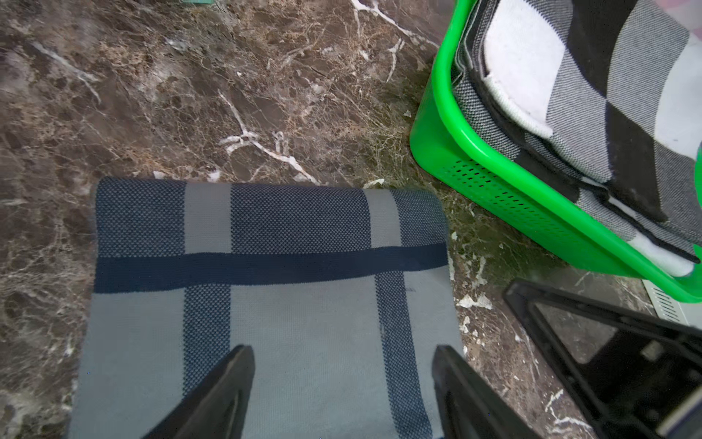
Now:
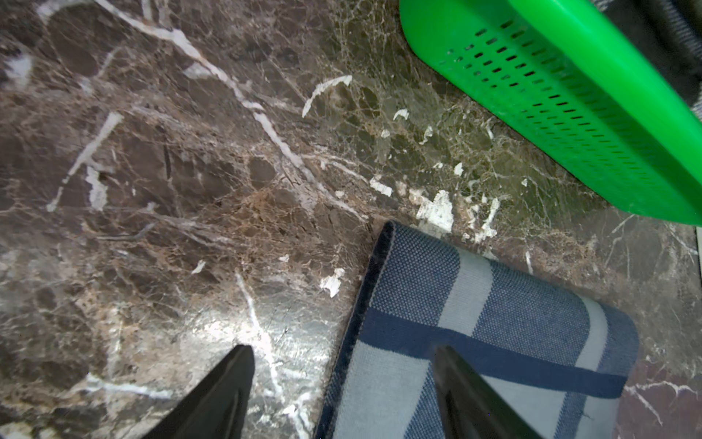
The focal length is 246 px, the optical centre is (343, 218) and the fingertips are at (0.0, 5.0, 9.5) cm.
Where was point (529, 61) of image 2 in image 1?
[486, 175]
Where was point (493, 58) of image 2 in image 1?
[467, 173]
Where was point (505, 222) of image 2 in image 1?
[492, 274]
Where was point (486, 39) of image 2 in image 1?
[462, 164]
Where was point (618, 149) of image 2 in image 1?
[550, 222]
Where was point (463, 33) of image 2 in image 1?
[448, 160]
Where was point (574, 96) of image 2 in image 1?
[514, 193]
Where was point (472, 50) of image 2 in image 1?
[455, 168]
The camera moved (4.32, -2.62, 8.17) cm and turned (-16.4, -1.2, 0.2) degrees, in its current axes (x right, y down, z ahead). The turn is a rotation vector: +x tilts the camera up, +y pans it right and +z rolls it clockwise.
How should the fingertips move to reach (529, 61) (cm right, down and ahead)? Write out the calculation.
Match in image 1: (486, 175)
Lens distortion: small, but non-square pixels can throw off triangulation
Depth by eye ≈ 12.2 cm
Right of the camera ≈ 9.2 cm
Down from the camera ≈ -7.3 cm
Offset = (right, down, depth) - fingertips = (9.2, -7.3, 12.2) - (0.0, 5.0, 9.5) = (9.2, -12.3, 2.7) cm
Would closing now pinch that exact spot? no
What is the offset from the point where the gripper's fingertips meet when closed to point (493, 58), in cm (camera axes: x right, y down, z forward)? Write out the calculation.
Match in image 1: (467, 173)
Lens distortion: small, but non-square pixels can throw off triangulation
Depth by eye ≈ 13.2 cm
Right of the camera ≈ 8.0 cm
Down from the camera ≈ -8.1 cm
Offset = (right, down, depth) - fingertips = (8.0, -8.1, 13.2) - (0.0, 5.0, 9.5) = (8.0, -13.1, 3.7) cm
Would closing now pinch that exact spot? no
